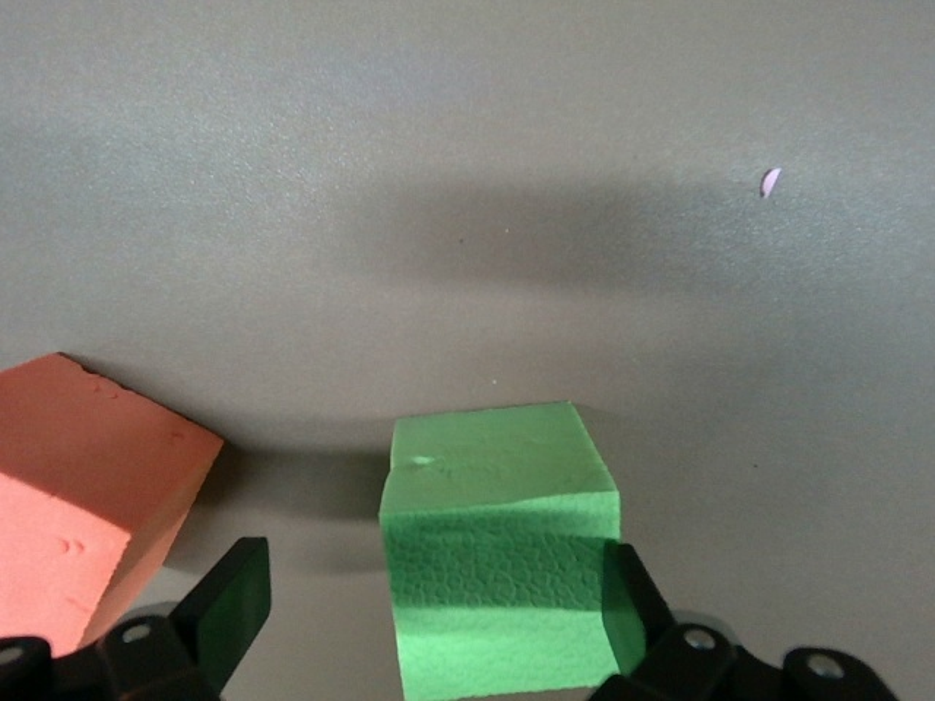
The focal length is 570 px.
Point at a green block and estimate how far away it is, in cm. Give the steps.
Position in the image: (501, 504)
Edge pixels: (389, 567), (618, 536)
Apparent size = √((618 − 389)² + (567 − 536)²) = 231 px
True size ≈ 5.9 cm
Distance from the camera = focal length × true size ÷ apparent size = 570 × 5.9 ÷ 231 = 14.6 cm
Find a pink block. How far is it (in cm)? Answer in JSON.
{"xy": [105, 468], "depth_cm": 15.3}
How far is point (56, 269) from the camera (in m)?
0.178
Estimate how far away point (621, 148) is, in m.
0.175
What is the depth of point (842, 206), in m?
0.182
